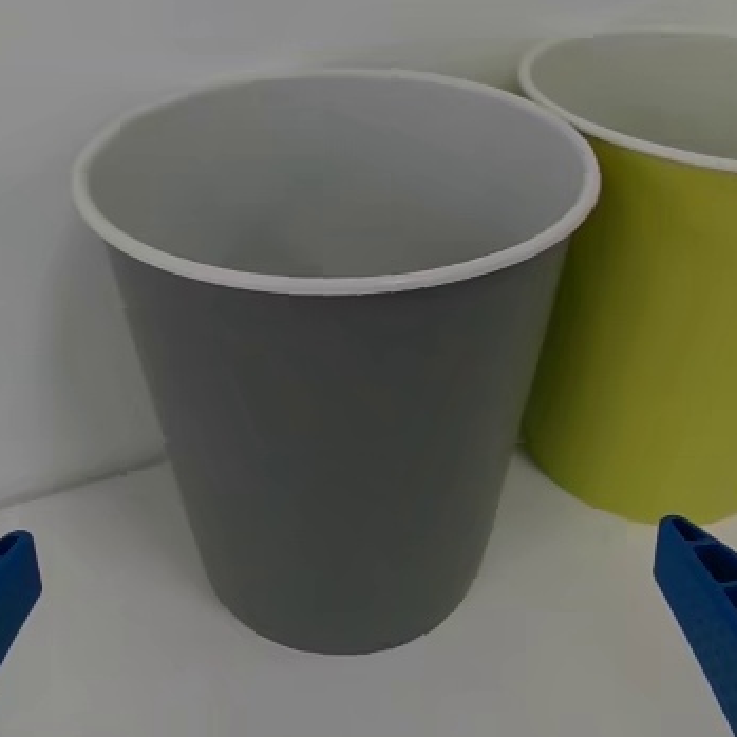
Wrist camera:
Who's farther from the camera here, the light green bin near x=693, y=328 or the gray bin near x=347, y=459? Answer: light green bin
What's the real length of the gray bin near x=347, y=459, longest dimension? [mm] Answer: 265
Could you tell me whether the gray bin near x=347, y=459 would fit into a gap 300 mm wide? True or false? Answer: true
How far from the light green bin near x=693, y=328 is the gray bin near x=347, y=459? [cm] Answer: 18.0
